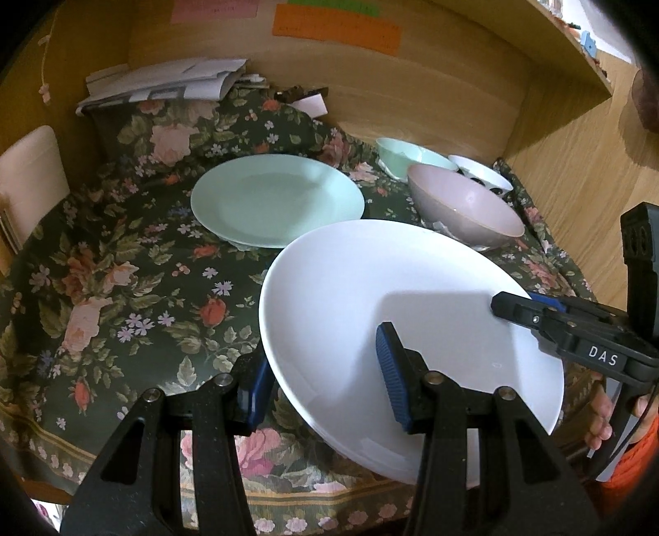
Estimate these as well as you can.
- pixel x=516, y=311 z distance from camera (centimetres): 14
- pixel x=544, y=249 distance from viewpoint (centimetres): 33
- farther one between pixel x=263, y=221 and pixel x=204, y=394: pixel x=263, y=221
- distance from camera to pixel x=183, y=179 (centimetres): 27
